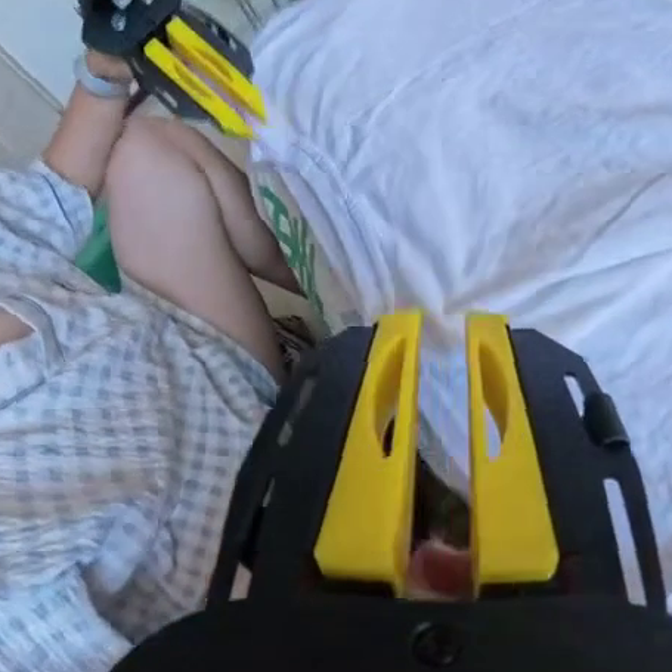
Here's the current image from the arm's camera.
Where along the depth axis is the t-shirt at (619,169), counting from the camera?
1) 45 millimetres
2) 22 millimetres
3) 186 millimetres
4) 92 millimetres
3)
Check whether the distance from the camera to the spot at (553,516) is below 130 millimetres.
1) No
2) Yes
2)
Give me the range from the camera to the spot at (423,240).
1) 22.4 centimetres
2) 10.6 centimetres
1)
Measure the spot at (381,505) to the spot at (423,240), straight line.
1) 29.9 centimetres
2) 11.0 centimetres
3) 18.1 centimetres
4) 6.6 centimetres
3)
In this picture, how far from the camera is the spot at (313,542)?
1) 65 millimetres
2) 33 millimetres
1)
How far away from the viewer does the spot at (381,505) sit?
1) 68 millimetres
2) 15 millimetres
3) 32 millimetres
1)
